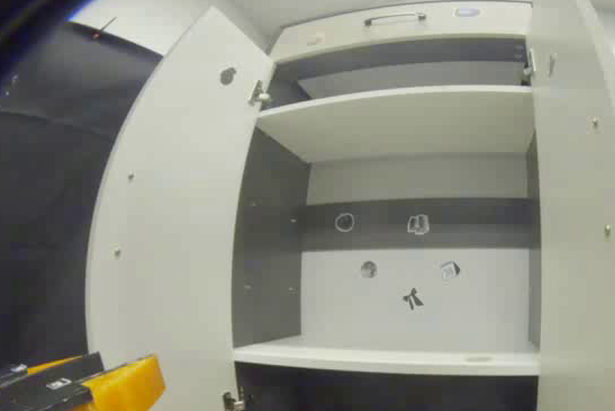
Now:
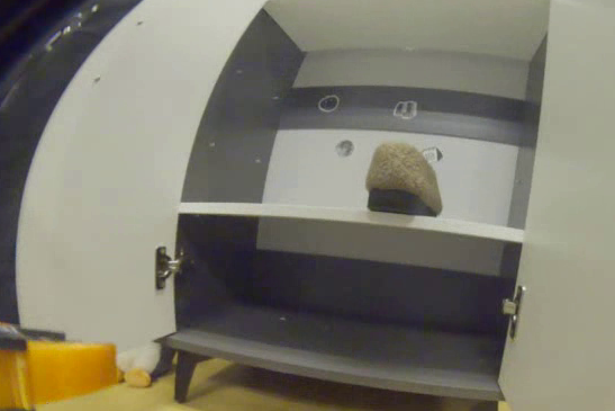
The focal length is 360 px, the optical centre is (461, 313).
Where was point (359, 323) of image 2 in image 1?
out of view
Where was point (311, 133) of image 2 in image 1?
[335, 255]
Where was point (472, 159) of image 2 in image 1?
[488, 269]
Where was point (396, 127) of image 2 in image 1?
[412, 244]
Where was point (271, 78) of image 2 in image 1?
[283, 198]
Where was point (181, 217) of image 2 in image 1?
[237, 364]
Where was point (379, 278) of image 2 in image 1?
[420, 386]
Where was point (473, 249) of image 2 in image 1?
hidden
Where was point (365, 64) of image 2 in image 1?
[371, 176]
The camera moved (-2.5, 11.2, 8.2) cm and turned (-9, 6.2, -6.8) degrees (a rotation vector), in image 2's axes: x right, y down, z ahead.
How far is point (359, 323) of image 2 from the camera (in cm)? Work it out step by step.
Same point in image 1: out of view, so can't triangulate
Estimated depth ≈ 57.4 cm
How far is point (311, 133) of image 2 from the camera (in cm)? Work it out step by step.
Same point in image 1: (335, 255)
Lens distortion: too large to triangulate
Estimated depth ≈ 58.9 cm
